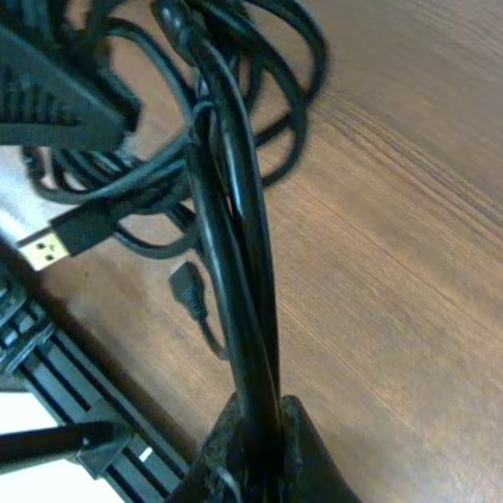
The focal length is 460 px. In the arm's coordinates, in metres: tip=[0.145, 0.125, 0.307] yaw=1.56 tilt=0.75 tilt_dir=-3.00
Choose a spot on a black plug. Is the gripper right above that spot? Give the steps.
Black plug: at (186, 281)
Spot straight below the gripper: (324, 403)
Gap right in the image ~ -0.125 m
Gap up in the image ~ 0.109 m
Image right, in the arm's axes = (cos(yaw), sin(yaw)) = (cos(1.56), sin(1.56)) = (0.011, 1.000)
Image up, in the arm's axes = (-sin(yaw), cos(yaw)) = (-1.000, 0.011)
Move = gap right * image right + gap up * image up = -0.125 * (0.011, 1.000) + 0.109 * (-1.000, 0.011) = (-0.110, -0.124) m
Target = tip + move = (0.145, 0.125) + (-0.110, -0.124) = (0.035, 0.001) m
Distance to move = sqrt((-0.110)**2 + (-0.124)**2) = 0.166 m
Lined up (within 0.02 m)? 0.166 >= 0.02, so no
